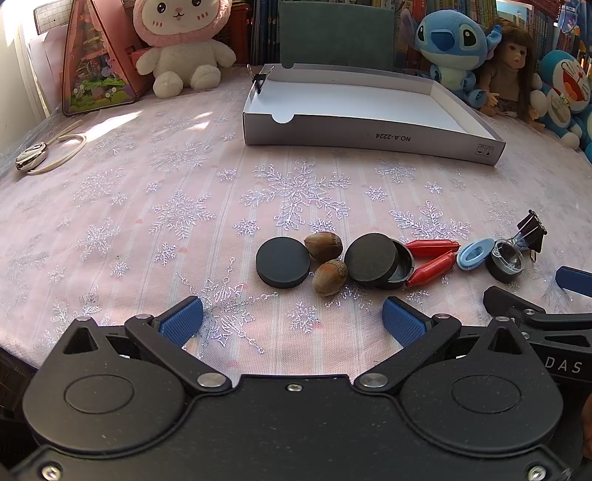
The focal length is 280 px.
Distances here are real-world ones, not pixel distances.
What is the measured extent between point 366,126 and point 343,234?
0.121m

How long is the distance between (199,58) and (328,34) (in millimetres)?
235

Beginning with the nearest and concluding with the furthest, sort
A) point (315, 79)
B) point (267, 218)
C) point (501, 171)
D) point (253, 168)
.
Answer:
point (267, 218) → point (253, 168) → point (501, 171) → point (315, 79)

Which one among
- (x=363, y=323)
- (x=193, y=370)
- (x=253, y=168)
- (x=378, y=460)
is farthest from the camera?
(x=253, y=168)

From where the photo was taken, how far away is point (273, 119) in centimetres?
24.2

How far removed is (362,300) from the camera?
15.7 centimetres

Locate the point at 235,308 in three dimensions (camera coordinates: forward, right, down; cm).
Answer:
(15.2, -3.4, 4.3)

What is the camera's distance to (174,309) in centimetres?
11.8

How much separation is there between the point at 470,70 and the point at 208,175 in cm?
52.1

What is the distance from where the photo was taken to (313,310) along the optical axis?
0.503ft

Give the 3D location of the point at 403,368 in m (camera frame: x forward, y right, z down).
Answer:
(0.063, 0.029, 0.036)

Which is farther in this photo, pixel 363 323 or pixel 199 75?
pixel 199 75

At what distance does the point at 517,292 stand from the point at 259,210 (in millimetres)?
211

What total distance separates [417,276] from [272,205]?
116mm

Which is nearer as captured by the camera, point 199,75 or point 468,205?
point 468,205

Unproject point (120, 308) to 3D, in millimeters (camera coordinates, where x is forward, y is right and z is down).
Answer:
(145, -110, 48)

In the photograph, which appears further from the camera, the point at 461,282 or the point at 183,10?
the point at 183,10

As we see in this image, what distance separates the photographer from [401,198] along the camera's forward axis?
0.720 ft

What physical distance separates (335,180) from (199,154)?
13.5 cm

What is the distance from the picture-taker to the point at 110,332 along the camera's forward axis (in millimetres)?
80

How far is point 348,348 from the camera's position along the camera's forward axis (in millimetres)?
138

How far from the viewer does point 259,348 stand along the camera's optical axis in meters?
0.138

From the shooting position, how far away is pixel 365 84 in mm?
408
